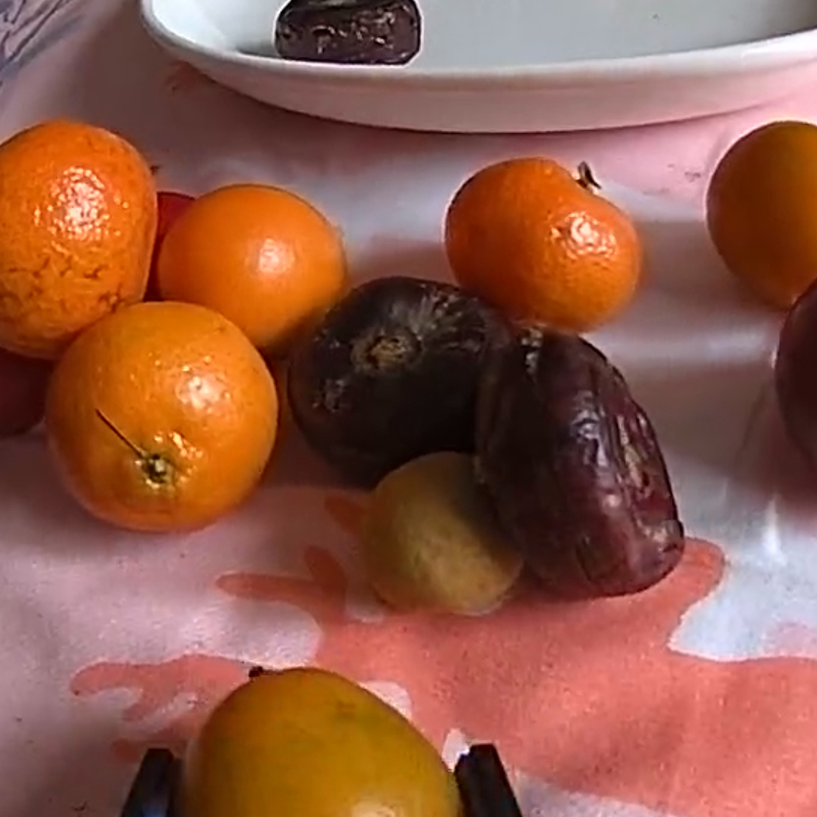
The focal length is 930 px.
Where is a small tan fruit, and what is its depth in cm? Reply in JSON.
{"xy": [428, 544], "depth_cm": 13.5}
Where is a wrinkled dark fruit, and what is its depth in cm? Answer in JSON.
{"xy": [572, 463], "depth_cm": 11.8}
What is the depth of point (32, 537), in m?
0.179
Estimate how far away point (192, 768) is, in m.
0.108
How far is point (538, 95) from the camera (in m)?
0.179
